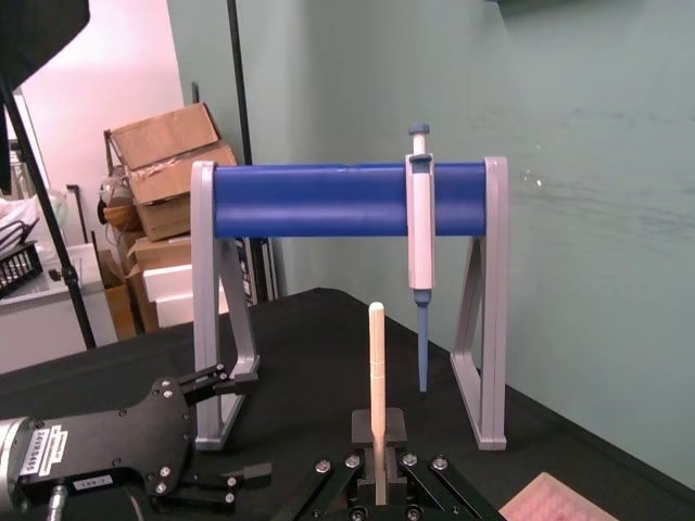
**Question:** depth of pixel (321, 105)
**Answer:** The depth is 121.4 centimetres.

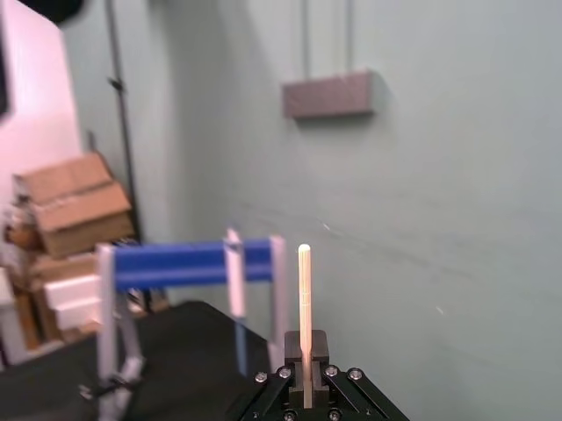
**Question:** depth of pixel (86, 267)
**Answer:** The depth is 165.8 centimetres.

